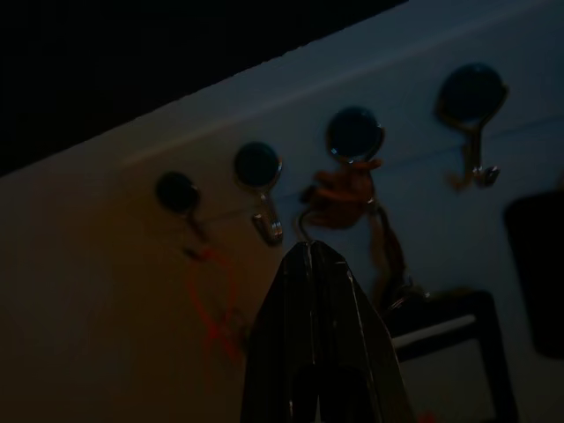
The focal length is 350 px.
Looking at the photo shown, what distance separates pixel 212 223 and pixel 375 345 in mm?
111

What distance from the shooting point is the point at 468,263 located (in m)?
0.155

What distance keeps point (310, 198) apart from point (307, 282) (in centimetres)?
7.0

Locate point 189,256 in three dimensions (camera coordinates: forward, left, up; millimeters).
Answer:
(175, 46, -22)

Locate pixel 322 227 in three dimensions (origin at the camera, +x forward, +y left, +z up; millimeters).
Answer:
(157, -18, -7)

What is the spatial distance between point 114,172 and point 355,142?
111 mm

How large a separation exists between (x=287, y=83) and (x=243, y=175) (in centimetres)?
4.2

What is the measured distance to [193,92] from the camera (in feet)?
0.471

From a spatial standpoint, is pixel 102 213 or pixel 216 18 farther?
pixel 102 213

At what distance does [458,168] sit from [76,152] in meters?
0.168

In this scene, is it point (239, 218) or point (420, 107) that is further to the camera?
point (239, 218)

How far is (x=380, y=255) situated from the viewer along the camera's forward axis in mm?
158

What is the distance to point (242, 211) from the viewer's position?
161 mm

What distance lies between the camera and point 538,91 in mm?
120

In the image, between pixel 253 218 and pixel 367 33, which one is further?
pixel 253 218

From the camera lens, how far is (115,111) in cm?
15.3

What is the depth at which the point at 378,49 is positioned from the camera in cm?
12.5

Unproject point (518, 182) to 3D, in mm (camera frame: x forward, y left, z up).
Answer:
(136, -92, 12)

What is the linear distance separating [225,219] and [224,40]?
75mm

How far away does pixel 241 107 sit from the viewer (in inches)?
5.58

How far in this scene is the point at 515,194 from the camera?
13.8 centimetres
